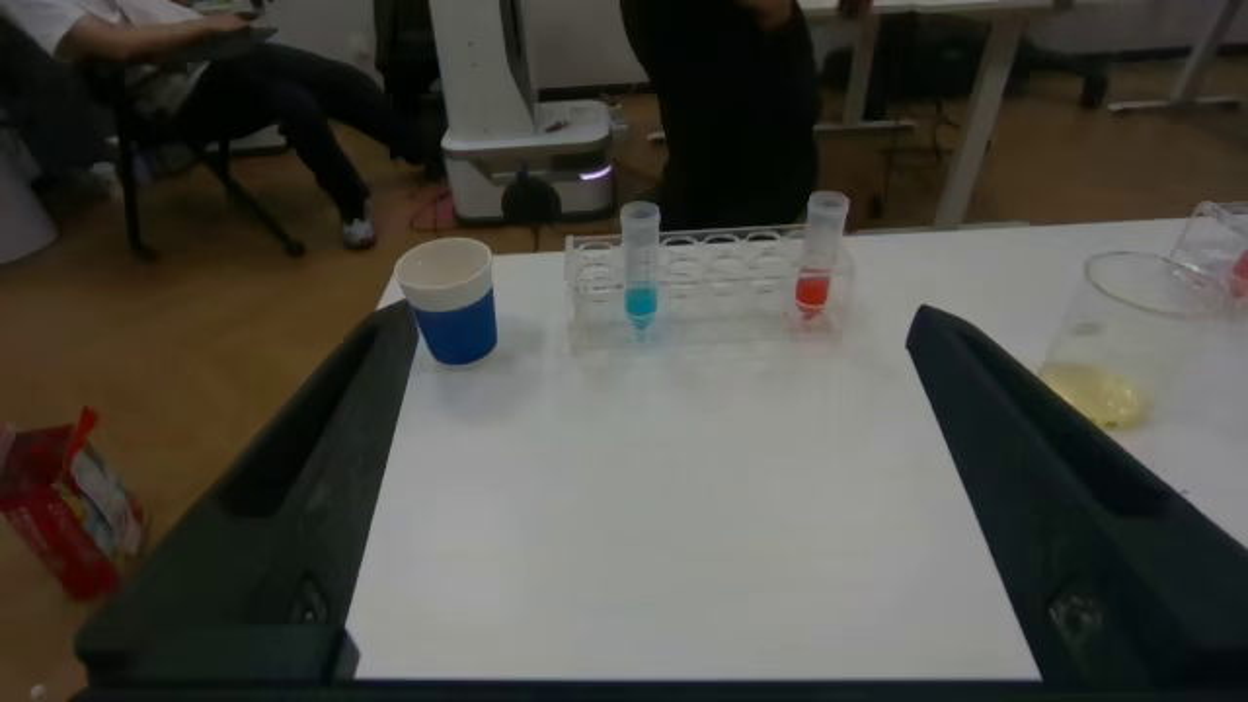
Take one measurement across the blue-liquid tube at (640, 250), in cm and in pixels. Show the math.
Actual size ≈ 11.3 cm
Opposite edges: (640, 203), (640, 332)
Apparent size = 332 - 203 = 129 px
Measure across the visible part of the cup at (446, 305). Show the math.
Actual size ≈ 10.6 cm
Opposite edges: (442, 241), (450, 365)
Apparent size = sqrt((450 - 442)^2 + (365 - 241)^2) = 124 px
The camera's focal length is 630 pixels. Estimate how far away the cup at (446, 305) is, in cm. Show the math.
Distance from the camera = focal length * actual size / apparent size = 630 * 10.6 / 124 = 53.9 cm
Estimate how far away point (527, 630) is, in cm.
36.8
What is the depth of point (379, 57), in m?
2.61
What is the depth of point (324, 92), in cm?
216.4
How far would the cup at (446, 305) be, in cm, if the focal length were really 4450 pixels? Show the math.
Distance from the camera = focal length * actual size / apparent size = 4450 * 10.6 / 124 = 380.4 cm
